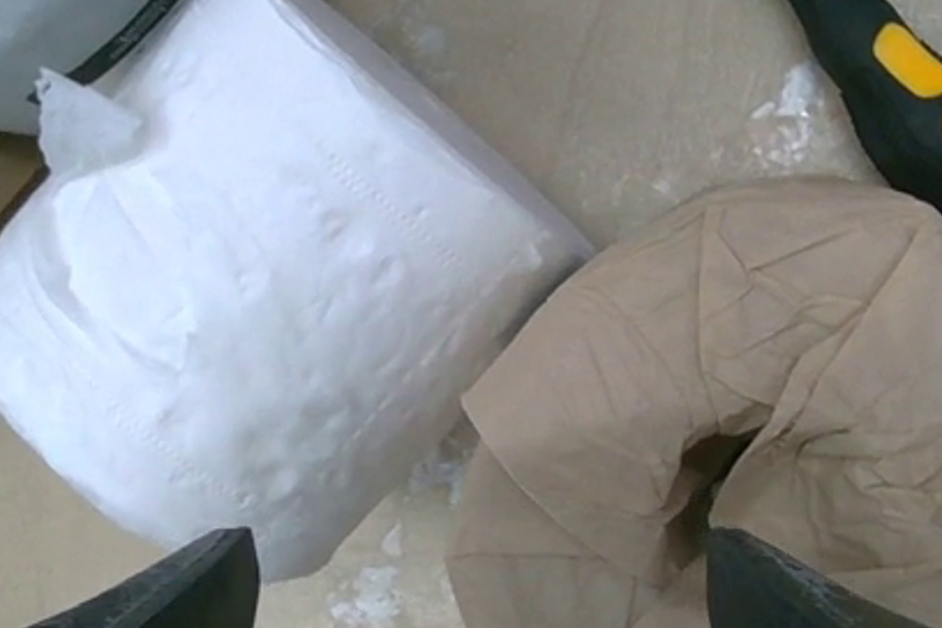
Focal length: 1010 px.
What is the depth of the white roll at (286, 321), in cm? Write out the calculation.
True size ≈ 10.6 cm
Edges: (44, 100), (428, 451)
Size in the image = √((428 - 44)² + (451 - 100)²) = 520 px
Depth = focal length · true size / size in the image = 1010 · 10.6 / 520 = 20.6 cm
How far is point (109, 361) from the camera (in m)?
0.20
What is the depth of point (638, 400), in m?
0.17
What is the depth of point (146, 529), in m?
0.20
